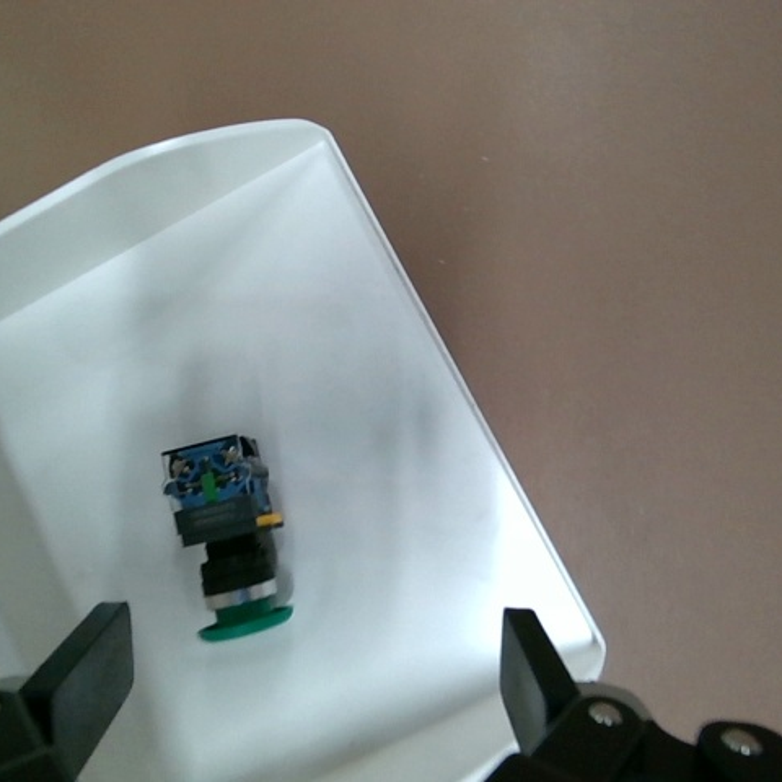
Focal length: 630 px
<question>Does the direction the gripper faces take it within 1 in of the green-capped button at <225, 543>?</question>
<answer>no</answer>
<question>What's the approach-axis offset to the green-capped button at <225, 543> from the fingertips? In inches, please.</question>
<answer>3.4 in ahead.</answer>
